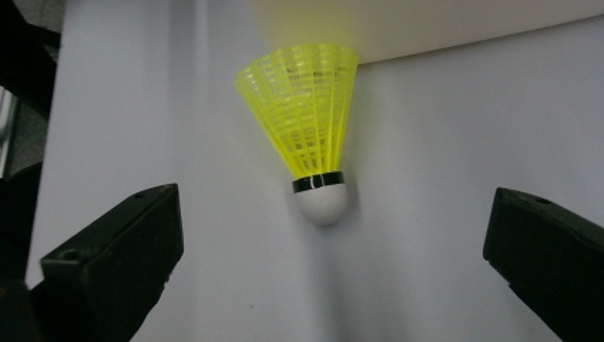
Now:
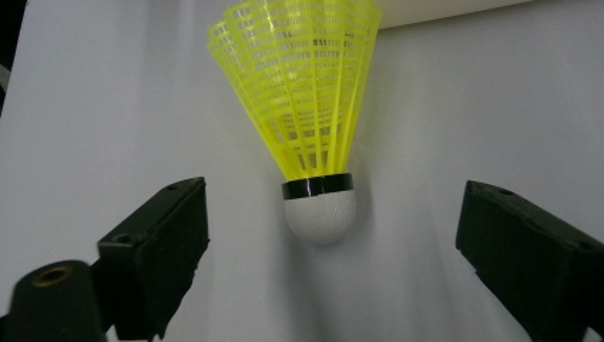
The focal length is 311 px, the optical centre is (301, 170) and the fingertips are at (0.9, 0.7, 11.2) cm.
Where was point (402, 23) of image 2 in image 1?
[375, 60]
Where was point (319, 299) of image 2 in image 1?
[325, 266]
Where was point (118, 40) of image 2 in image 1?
[148, 74]
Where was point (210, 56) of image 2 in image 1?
[235, 91]
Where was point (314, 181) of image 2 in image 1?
[316, 177]
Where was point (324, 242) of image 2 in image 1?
[324, 223]
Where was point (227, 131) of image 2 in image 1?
[243, 144]
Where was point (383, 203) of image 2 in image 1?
[367, 192]
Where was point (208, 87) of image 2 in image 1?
[225, 111]
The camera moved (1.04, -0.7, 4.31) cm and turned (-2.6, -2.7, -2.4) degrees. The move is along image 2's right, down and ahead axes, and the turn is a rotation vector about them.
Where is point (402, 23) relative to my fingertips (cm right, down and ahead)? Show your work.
Match in image 1: (375, 60)
Lens distortion: small
Without the rotation = (375, 60) rotated by (2.6, 2.7, 2.4) degrees = (397, 46)
Shift in y = 46 - 23 = 23 px
Pixels from centre = 46 - 170 = -124 px
Depth = (focal length * move down - pixels from centre * move ahead) / shift = (311 * (-0.7) - (-124) * 4.31) / 23 = (-217.7 - (-534.44)) / 23 = 316.74 / 23 = 13.8 cm
Right of the camera = (x - centre x) * depth / focal length = (402 - 301) * 13.8 / 311 = 4.5 cm
Down from the camera = (y - centre y) * depth / focal length = (23 - 170) * 13.8 / 311 = -6.5 cm
From the fingertips = (right, down, depth) - fingertips = (4.5, -6.5, 13.8) - (0.9, 0.7, 11.2) = (3.6, -7.2, 2.6) cm
Between the fingers? no
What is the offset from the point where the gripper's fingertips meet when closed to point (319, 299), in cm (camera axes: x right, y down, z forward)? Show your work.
Match in image 1: (325, 266)
Lens distortion: small
Without the rotation = (325, 266) rotated by (2.6, 2.7, 2.4) degrees = (336, 252)
Shift in y = 252 - 299 = -47 px
Pixels from centre = 252 - 170 = 82 px
Depth = (focal length * move down - pixels from centre * move ahead) / shift = (311 * (-0.7) - 82 * 4.31) / (-47) = (-217.7 - 353.42) / (-47) = -571.12 / (-47) = 12.2 cm
Right of the camera = (x - centre x) * depth / focal length = (319 - 301) * 12.2 / 311 = 0.7 cm
Down from the camera = (y - centre y) * depth / focal length = (299 - 170) * 12.2 / 311 = 5.1 cm
From the fingertips = (right, down, depth) - fingertips = (0.7, 5.1, 12.2) - (0.9, 0.7, 11.2) = (-0.2, 4.4, 1.0) cm
Between the fingers? no
